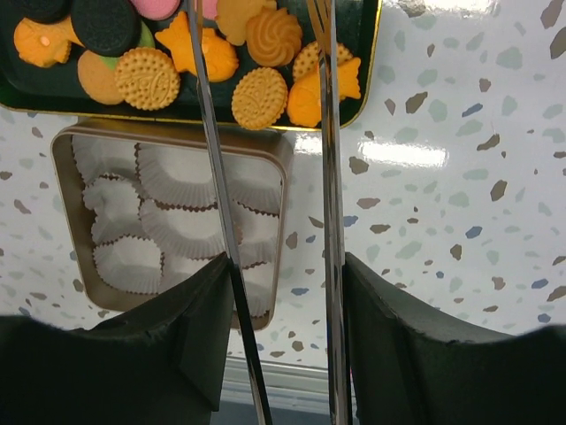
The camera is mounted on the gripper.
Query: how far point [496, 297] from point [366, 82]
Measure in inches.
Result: 10.7 inches
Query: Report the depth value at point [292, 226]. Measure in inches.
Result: 13.6 inches
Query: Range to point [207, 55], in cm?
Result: 25.5 centimeters
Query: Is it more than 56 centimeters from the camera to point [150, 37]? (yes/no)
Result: No
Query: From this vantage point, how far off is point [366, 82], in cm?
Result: 25.2 centimeters
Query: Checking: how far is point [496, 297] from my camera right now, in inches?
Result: 14.5 inches
